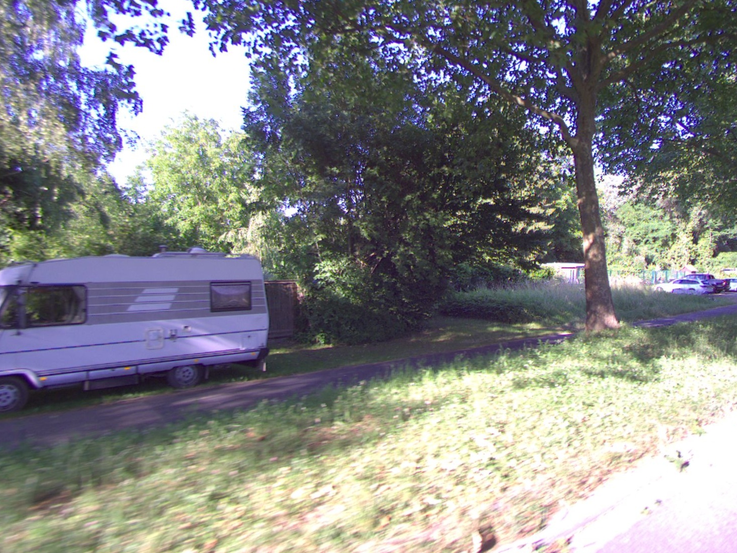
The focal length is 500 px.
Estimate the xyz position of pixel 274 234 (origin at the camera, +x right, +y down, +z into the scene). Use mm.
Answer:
(-3215, -1422, 17377)

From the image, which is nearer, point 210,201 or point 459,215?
point 459,215

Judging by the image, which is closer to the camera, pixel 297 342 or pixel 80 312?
pixel 80 312

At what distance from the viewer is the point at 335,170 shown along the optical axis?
18.4 metres

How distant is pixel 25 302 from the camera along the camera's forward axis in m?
8.62

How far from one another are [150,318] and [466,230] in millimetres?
12511

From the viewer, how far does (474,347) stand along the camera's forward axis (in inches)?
595

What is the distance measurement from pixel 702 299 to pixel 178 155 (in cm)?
4363

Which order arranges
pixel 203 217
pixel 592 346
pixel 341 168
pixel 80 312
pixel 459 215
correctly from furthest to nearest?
1. pixel 203 217
2. pixel 459 215
3. pixel 341 168
4. pixel 80 312
5. pixel 592 346

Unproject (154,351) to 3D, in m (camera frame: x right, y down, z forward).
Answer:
(-4.16, 1.39, 10.01)

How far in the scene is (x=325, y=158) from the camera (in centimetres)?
1711

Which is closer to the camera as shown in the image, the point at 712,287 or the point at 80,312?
the point at 80,312

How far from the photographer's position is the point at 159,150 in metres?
50.5

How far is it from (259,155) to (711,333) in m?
15.7

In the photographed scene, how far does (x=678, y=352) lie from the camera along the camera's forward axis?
7.42 metres

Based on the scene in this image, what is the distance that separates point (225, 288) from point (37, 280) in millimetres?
3329

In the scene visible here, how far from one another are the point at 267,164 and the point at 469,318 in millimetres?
11014

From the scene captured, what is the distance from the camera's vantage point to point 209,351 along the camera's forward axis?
1064cm

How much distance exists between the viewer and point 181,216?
156 ft

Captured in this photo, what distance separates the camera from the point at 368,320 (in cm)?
1737

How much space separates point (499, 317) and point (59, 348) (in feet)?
56.3

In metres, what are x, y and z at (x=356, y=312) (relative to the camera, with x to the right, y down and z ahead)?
(-0.38, 1.19, 17.19)

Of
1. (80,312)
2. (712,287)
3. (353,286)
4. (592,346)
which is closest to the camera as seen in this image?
(592,346)
